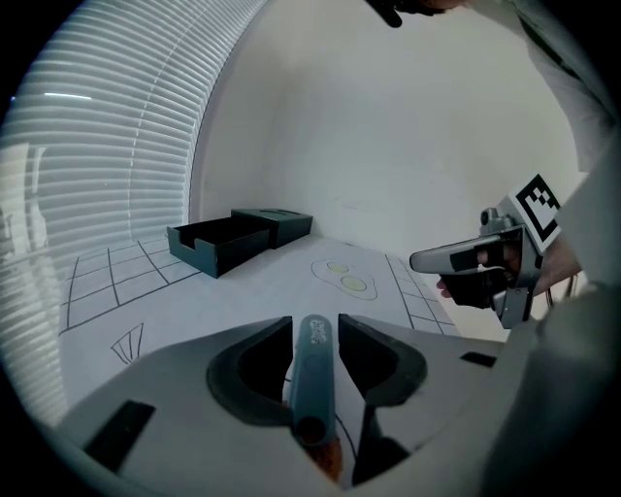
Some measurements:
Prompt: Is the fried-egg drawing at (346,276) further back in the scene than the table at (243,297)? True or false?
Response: True

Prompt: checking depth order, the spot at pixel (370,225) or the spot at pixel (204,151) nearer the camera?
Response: The spot at pixel (204,151)

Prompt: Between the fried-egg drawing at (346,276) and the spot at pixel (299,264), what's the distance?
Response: 90 mm

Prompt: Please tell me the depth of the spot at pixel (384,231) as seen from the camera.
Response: 448 mm

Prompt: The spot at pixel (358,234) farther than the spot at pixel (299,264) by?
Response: 208 mm

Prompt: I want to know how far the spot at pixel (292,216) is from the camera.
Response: 393 mm

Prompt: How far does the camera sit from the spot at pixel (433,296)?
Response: 232 mm

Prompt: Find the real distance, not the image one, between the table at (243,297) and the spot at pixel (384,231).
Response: 446 mm

